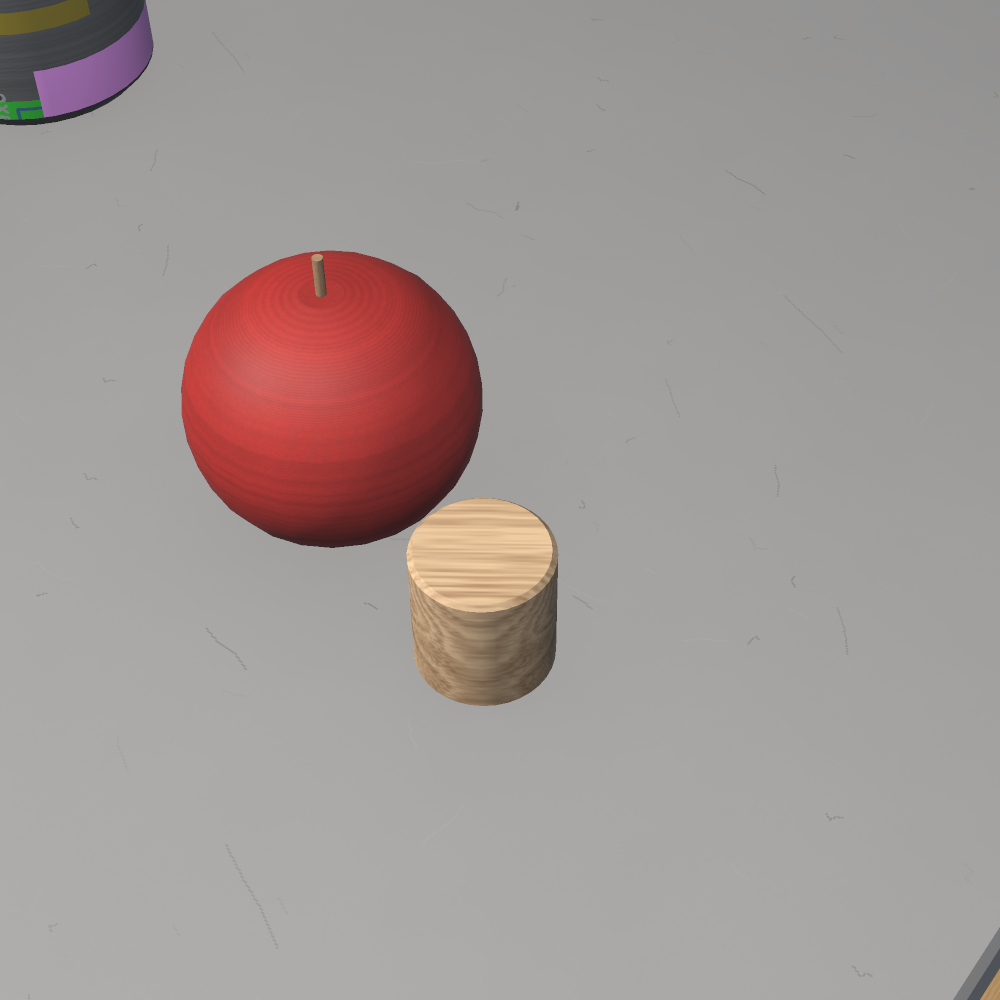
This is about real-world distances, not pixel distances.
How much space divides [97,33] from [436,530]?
238 mm

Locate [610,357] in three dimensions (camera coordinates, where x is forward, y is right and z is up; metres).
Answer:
(0.461, 0.030, 0.038)

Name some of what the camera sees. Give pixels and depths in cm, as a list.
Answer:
- cylinder (483,600): 35.8 cm

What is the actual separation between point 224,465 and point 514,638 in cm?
7.6

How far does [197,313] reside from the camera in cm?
47.5

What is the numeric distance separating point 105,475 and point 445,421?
10.2 cm

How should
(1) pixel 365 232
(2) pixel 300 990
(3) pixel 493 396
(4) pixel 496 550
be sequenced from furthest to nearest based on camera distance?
(1) pixel 365 232, (3) pixel 493 396, (4) pixel 496 550, (2) pixel 300 990

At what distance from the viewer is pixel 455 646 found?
368mm

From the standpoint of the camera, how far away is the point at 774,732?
37.8 centimetres

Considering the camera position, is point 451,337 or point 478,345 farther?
point 478,345

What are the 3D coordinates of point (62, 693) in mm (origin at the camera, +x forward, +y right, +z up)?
(387, -99, -44)

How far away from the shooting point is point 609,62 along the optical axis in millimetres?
558

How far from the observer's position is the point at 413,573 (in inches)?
14.34

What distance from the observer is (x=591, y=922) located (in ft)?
1.14

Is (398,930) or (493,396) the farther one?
(493,396)

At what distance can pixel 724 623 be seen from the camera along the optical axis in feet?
1.31

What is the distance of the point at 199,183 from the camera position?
0.52 metres

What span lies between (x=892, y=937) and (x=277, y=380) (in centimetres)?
17.3
